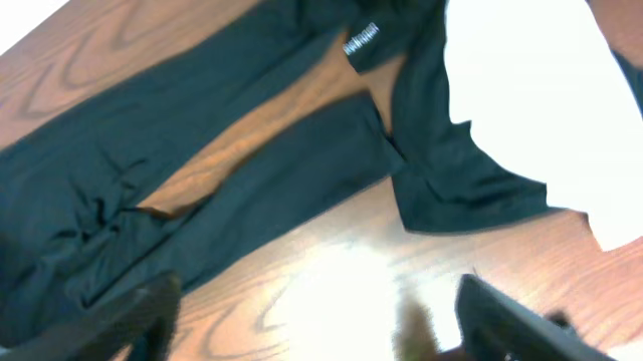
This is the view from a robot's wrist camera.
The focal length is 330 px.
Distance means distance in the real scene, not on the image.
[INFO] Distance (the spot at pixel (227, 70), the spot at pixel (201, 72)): 40 mm
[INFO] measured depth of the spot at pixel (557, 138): 376 mm
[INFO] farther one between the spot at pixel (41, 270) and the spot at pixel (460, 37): the spot at pixel (41, 270)
